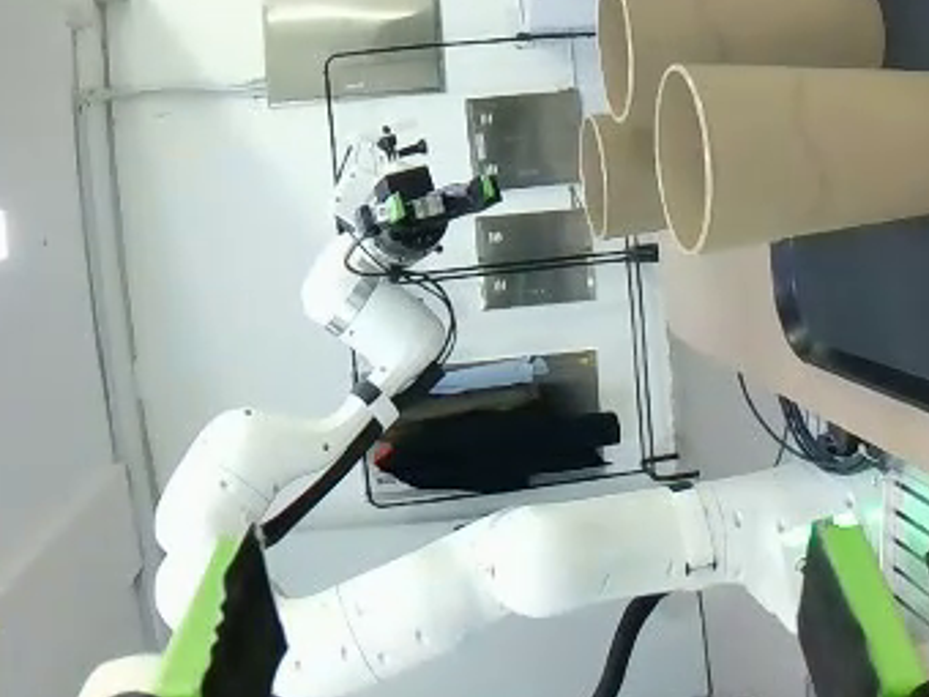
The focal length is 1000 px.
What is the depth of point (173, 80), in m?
4.507
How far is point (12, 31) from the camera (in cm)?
346.9
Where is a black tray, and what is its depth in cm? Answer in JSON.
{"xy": [922, 312], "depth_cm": 53.6}
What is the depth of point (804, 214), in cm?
42.2
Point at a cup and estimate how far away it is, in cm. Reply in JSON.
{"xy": [769, 151], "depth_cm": 40.3}
